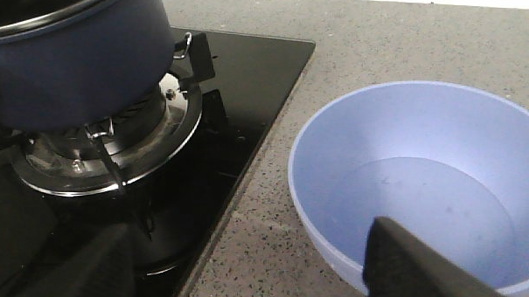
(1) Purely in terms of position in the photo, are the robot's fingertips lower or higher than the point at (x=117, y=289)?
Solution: In the photo, the robot's fingertips appear higher than the point at (x=117, y=289).
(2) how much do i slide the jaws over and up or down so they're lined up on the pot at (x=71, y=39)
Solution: Translate 109 millimetres to the left and 33 millimetres up.
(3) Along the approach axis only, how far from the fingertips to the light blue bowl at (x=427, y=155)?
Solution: 178 millimetres forward.
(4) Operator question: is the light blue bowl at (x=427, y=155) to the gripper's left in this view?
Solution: No
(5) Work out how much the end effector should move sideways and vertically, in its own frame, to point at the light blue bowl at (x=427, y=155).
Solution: The sideways and vertical offset from the gripper's axis to the light blue bowl at (x=427, y=155) is 125 millimetres to the right and 48 millimetres down.
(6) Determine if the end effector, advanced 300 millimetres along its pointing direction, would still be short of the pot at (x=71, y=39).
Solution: No
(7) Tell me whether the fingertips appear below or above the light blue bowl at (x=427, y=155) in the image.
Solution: In the image, the fingertips are below the light blue bowl at (x=427, y=155).
